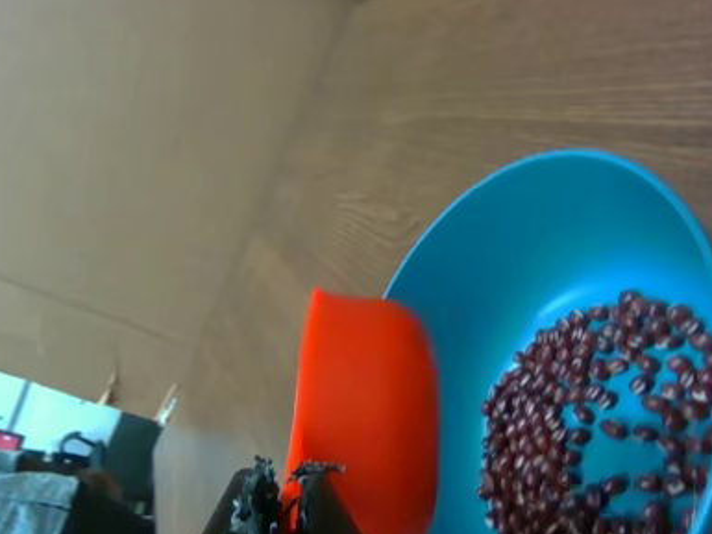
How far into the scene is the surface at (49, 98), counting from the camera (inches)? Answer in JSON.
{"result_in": 33}
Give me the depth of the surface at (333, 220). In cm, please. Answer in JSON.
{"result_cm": 65}
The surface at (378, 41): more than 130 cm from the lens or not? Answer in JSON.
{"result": false}
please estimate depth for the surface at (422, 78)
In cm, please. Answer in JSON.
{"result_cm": 59}
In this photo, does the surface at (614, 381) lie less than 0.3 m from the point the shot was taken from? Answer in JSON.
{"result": true}
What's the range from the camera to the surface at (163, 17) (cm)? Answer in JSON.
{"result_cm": 85}
